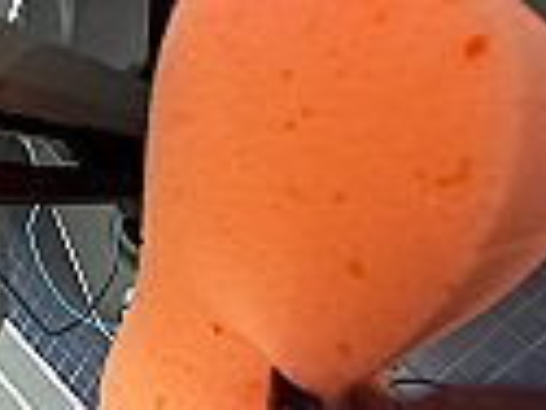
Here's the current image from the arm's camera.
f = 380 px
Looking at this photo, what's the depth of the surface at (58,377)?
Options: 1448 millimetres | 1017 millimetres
1017 millimetres
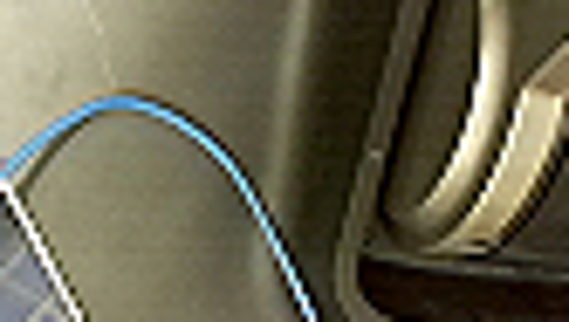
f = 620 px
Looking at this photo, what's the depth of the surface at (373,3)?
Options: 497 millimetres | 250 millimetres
250 millimetres
